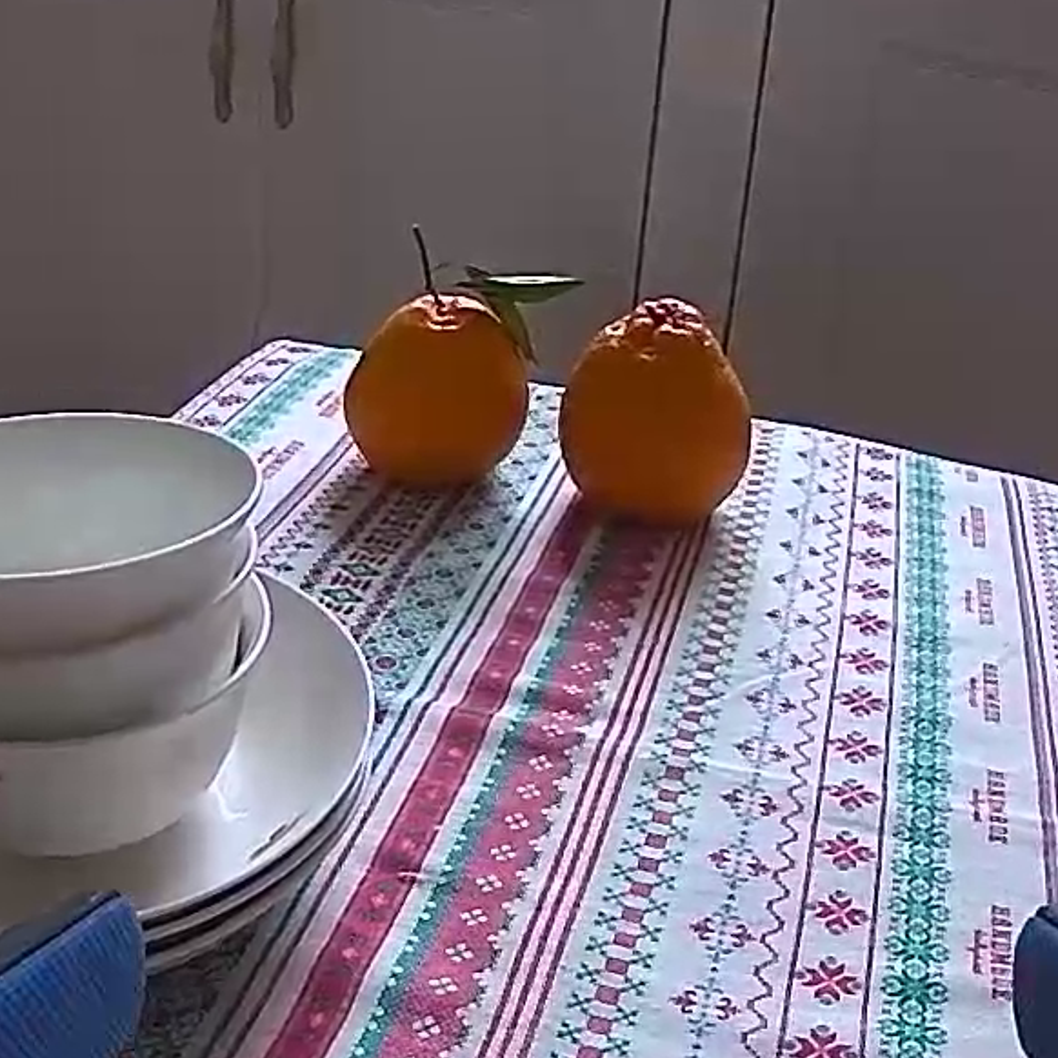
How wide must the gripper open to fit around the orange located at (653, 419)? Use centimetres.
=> 7.9 cm
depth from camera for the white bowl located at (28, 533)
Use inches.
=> 14.0 in
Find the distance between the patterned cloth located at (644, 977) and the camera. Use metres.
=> 0.355 m
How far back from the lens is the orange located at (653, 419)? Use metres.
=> 0.544 m
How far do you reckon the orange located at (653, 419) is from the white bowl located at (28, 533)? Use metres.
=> 0.268 m
